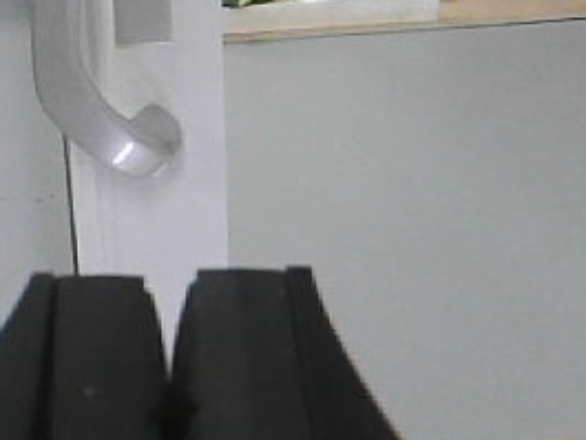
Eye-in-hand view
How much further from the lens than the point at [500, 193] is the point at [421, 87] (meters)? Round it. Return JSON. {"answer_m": 0.4}
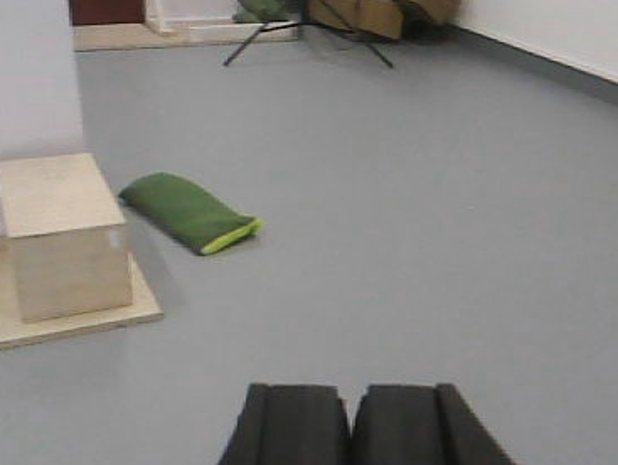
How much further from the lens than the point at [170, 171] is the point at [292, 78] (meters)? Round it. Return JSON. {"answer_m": 1.1}
